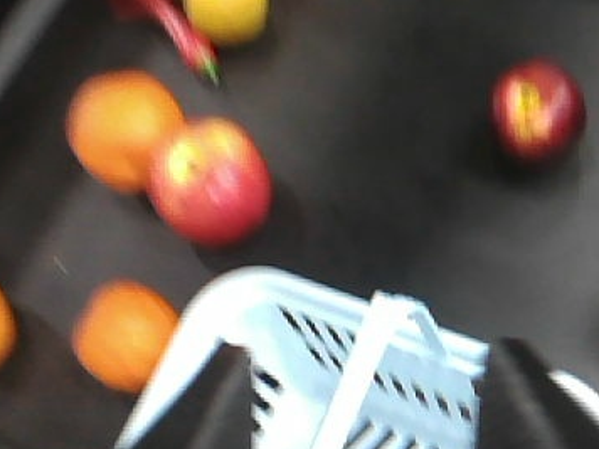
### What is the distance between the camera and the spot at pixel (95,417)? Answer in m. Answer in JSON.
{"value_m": 0.683}

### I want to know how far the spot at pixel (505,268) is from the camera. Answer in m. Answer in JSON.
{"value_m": 0.626}

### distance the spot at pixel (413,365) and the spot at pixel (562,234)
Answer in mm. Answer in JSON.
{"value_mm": 190}

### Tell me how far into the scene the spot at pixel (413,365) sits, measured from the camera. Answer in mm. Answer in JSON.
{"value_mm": 509}

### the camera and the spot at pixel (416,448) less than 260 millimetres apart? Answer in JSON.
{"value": false}

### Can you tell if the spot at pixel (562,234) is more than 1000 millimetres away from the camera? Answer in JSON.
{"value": false}

